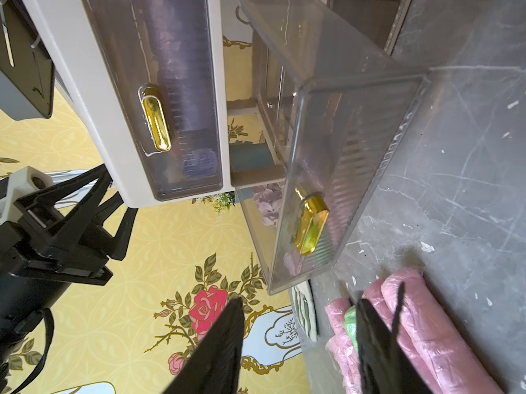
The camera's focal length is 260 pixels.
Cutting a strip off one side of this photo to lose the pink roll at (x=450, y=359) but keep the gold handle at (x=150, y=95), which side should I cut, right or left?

right

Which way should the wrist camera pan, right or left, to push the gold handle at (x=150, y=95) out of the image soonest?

right

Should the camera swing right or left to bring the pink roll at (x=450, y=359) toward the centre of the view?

right

